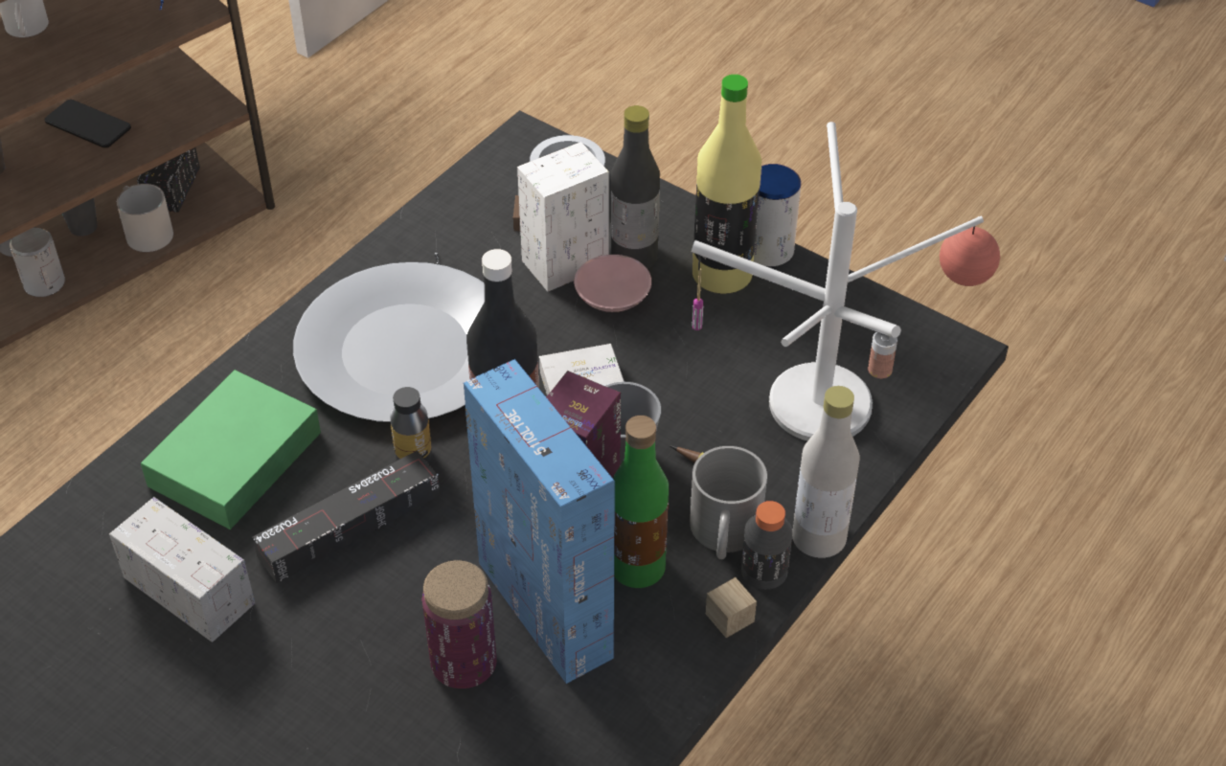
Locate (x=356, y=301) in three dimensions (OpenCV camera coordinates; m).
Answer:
(-0.317, -0.101, 2.192)

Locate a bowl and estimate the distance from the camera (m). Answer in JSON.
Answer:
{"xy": [612, 282], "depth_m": 2.224}

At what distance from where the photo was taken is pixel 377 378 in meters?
2.113

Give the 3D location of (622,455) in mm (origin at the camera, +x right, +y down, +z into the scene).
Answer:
(10, 80, 1972)

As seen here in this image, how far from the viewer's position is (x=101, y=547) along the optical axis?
6.393 ft

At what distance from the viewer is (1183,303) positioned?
324.7 cm

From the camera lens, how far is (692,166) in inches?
137.85

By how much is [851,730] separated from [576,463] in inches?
45.44

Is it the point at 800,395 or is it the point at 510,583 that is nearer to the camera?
the point at 510,583

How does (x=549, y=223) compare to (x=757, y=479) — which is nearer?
(x=757, y=479)

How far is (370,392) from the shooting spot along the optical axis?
2097 mm

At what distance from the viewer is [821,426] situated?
1.820 meters

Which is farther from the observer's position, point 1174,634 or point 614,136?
point 614,136

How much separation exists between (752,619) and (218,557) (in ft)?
1.847

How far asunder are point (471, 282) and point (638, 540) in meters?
0.497

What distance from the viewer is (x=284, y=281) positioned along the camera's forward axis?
327.8 cm

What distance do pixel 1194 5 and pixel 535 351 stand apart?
2503 mm

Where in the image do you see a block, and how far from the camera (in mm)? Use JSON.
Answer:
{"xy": [731, 607], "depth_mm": 1852}

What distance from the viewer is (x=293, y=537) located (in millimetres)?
1912
